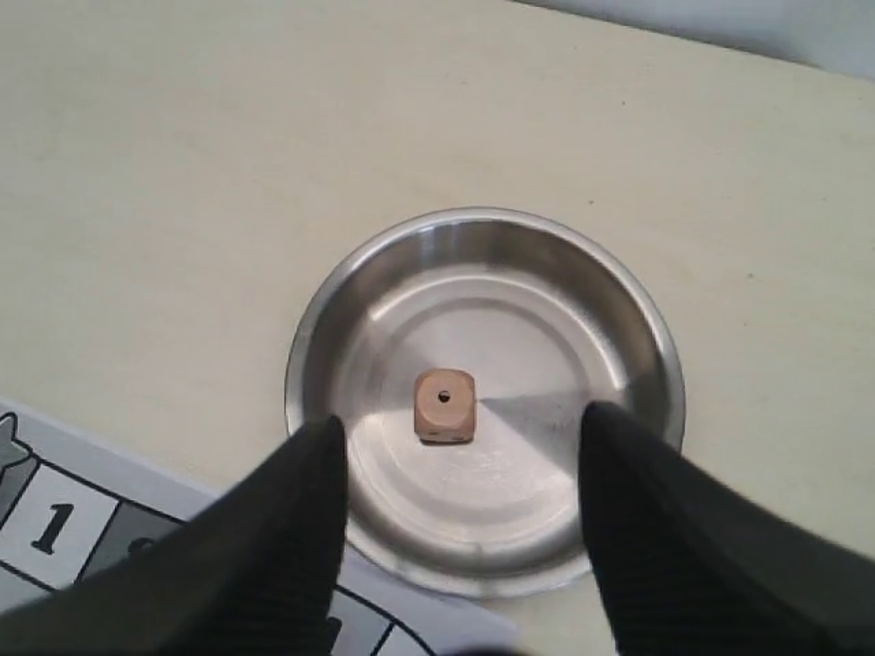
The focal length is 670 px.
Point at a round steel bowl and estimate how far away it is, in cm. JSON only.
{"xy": [547, 540], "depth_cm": 31.2}
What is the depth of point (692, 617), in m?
0.071
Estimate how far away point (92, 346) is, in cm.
35.6
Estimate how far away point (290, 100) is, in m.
0.421
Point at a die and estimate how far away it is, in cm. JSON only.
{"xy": [443, 406], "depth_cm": 30.8}
